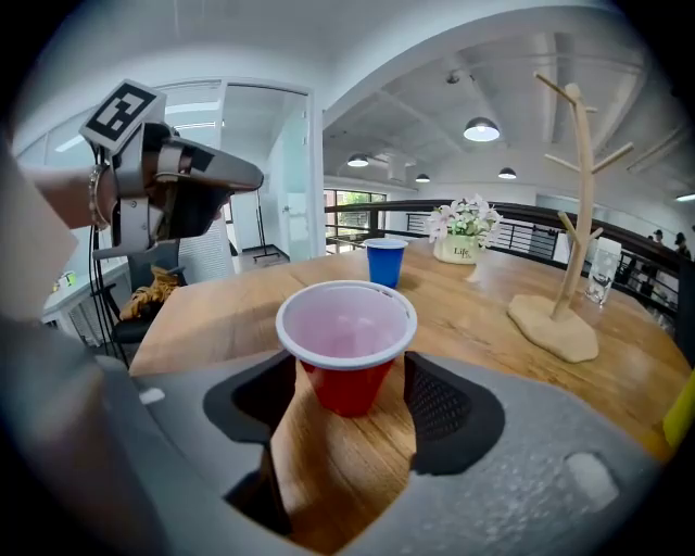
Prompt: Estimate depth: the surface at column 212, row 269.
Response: 1.33m

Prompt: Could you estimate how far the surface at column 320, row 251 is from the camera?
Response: 1.91m

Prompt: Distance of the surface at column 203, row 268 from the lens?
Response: 1.29m

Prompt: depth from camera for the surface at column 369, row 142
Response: 4.25m

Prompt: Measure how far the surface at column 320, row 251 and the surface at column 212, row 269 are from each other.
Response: 1.18m

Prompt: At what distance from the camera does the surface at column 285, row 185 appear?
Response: 2.20m

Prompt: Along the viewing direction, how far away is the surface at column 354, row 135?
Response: 3.82m

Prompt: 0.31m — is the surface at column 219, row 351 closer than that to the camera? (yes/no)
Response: yes

